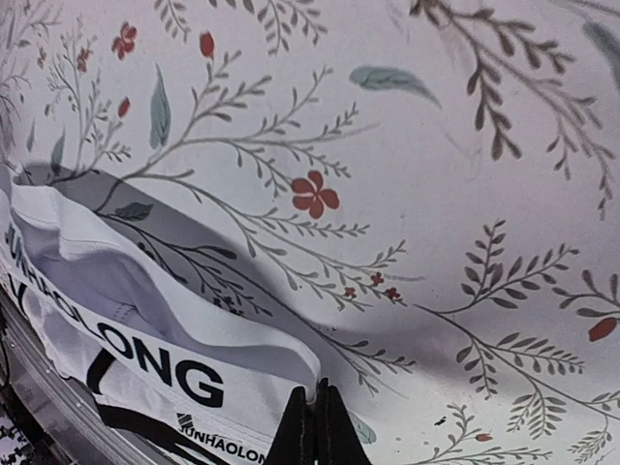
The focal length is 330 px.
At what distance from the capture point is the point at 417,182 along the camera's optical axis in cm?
8.4

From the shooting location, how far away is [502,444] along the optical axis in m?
0.095

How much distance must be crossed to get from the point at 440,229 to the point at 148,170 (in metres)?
0.107

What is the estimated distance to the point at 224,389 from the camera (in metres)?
0.115

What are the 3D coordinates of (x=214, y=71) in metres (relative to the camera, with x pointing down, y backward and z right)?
(-0.052, -0.096, -0.032)

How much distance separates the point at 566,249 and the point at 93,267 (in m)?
0.198

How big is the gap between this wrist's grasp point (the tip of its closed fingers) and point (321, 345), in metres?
0.022

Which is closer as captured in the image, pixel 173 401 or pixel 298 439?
pixel 298 439

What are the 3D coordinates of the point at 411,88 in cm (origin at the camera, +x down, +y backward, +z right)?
(-3.7, -7.7, 2.6)

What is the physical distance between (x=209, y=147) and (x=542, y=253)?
107 millimetres

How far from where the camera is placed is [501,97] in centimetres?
6.9

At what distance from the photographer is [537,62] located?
0.205 ft

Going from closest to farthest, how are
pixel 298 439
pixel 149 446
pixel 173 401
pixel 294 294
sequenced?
1. pixel 298 439
2. pixel 294 294
3. pixel 173 401
4. pixel 149 446

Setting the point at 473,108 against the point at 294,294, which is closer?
the point at 473,108

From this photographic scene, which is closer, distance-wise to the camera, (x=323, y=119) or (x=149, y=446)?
(x=323, y=119)

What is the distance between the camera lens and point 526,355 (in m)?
0.084

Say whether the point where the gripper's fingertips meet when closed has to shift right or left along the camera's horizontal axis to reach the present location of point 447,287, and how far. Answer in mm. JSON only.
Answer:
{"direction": "right", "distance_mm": 38}

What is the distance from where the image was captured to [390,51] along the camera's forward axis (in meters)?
0.076

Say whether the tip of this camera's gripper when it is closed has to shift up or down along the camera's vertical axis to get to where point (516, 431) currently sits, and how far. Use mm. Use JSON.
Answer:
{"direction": "down", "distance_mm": 23}

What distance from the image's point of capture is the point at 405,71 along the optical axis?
76 millimetres

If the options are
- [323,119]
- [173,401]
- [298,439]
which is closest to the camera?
[298,439]

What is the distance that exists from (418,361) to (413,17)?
103 millimetres

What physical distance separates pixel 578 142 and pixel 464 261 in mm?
46

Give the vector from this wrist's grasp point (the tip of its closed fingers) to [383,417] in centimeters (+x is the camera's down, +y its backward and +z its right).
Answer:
(1.9, -1.8, 2.6)

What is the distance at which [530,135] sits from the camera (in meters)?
0.069

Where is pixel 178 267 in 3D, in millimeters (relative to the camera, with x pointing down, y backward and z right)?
(15, -127, -54)

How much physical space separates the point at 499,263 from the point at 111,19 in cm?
17.5
